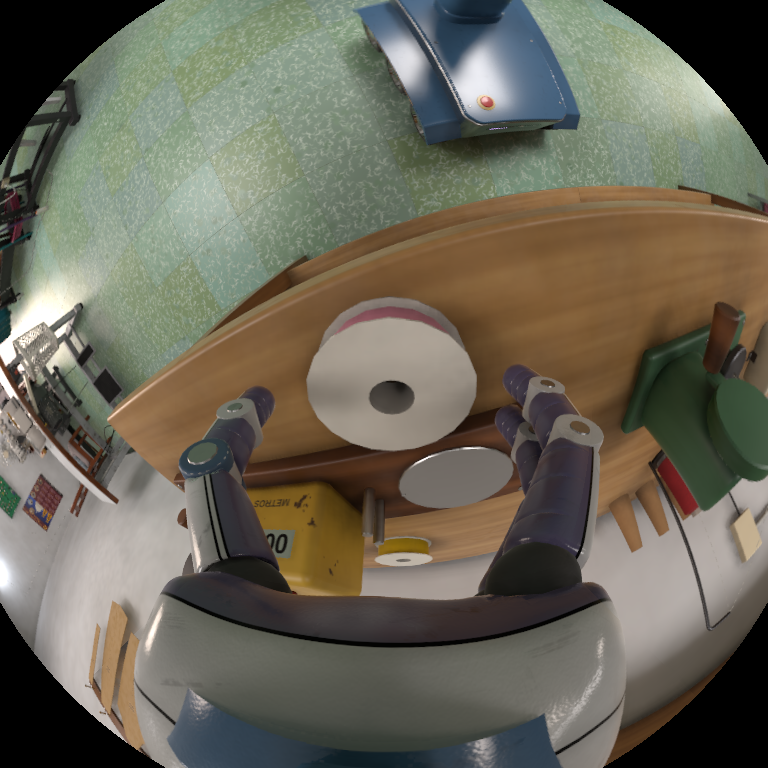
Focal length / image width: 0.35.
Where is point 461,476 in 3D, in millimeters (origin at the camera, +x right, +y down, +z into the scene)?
(63, 75, 200)

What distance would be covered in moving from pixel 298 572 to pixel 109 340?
6.638 feet

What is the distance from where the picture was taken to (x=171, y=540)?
748mm

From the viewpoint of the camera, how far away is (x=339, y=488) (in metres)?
0.223

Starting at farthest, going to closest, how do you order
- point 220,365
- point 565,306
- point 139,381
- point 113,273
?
point 139,381
point 113,273
point 220,365
point 565,306

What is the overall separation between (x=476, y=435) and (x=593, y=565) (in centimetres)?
49.4

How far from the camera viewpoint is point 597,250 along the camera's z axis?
0.340 ft

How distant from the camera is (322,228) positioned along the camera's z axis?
812mm

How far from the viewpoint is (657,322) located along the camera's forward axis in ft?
0.406

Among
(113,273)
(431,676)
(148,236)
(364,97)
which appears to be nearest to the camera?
(431,676)

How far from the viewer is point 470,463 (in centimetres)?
18.9

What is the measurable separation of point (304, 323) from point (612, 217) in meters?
0.192

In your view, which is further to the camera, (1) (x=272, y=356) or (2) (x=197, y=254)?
(2) (x=197, y=254)

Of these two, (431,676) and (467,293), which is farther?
(467,293)

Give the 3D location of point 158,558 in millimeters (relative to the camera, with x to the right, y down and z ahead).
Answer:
(-986, 763, 681)

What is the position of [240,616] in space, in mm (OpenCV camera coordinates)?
(-20, 32, 23)

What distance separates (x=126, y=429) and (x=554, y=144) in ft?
4.456

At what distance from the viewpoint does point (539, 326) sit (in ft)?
0.453

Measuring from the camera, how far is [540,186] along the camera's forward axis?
2.153ft

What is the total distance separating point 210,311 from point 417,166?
103.5cm

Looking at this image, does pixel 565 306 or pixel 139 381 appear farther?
pixel 139 381

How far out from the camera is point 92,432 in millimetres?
1086

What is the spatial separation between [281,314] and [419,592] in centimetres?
57.2
